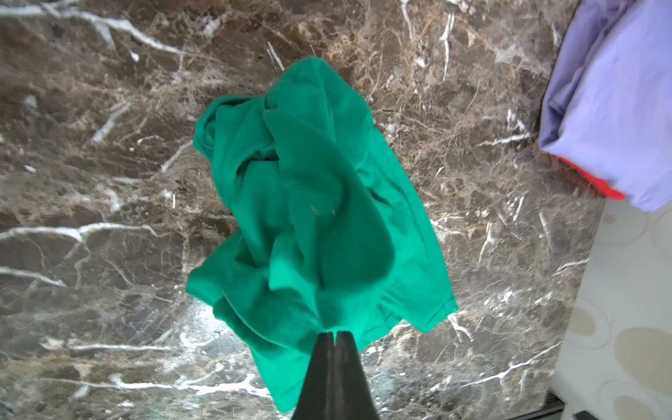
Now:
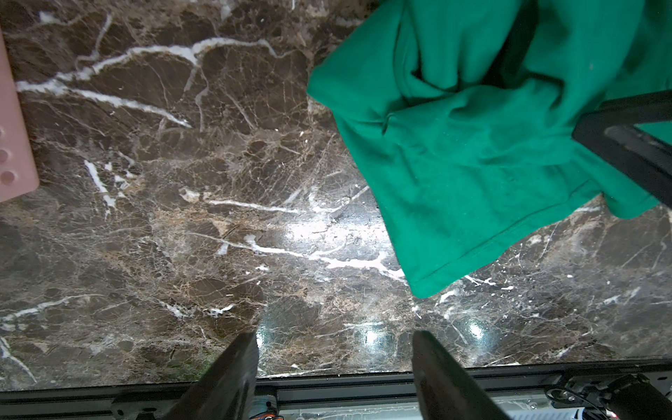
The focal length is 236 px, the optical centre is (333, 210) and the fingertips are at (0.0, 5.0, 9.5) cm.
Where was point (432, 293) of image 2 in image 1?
[294, 405]
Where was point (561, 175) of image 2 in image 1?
[378, 308]
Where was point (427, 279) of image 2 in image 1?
[287, 394]
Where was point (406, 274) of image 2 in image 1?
[271, 392]
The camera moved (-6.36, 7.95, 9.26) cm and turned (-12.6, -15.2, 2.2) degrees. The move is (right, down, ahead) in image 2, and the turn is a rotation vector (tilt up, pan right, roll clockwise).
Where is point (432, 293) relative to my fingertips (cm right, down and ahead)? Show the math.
Match in image 1: (294, 405)
Lens distortion: small
With the camera's turn undone = (294, 405) rotated by (12.6, 15.2, -2.2) degrees = (364, 329)
Disparity in x = 364 - 432 = -68 px
Pixels from centre = 364 - 333 = 31 px
Depth = (focal length * move right - pixels from centre * move ahead) / disparity = (236 * (-6.36) - 31 * 9.26) / (-68) = (-1500.96 - 287.06) / (-68) = -1788.02 / (-68) = 26.3 cm
Right of the camera ~ 11.1 cm
Down from the camera ~ 8.7 cm
Offset = (right, down, depth) - fingertips = (11.1, 8.7, 26.3) - (0.0, 5.0, 9.5) = (11.1, 3.7, 16.8) cm
Between the fingers? no
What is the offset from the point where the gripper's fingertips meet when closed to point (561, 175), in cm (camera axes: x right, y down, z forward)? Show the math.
Match in image 1: (378, 308)
Lens distortion: small
With the camera's turn undone = (378, 308) rotated by (12.6, 15.2, -2.2) degrees = (446, 254)
Disparity in x = 446 - 561 = -115 px
Pixels from centre = 446 - 333 = 113 px
Depth = (focal length * move right - pixels from centre * move ahead) / disparity = (236 * (-6.36) - 113 * 9.26) / (-115) = (-1500.96 - 1046.38) / (-115) = -2547.34 / (-115) = 22.2 cm
Right of the camera ~ 21.6 cm
Down from the camera ~ -3.1 cm
Offset = (right, down, depth) - fingertips = (21.6, -3.1, 22.2) - (0.0, 5.0, 9.5) = (21.6, -8.1, 12.7) cm
Between the fingers? no
